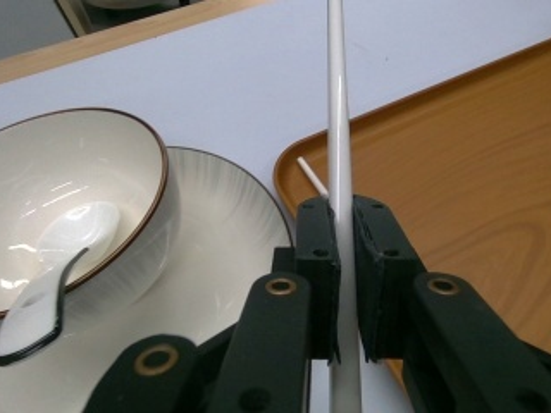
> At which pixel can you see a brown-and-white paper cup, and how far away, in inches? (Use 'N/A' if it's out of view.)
N/A
> Is a white chopstick in the frame?
Yep
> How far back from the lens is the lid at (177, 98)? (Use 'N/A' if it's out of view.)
N/A
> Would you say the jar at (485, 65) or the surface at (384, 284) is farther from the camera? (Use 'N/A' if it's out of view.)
N/A
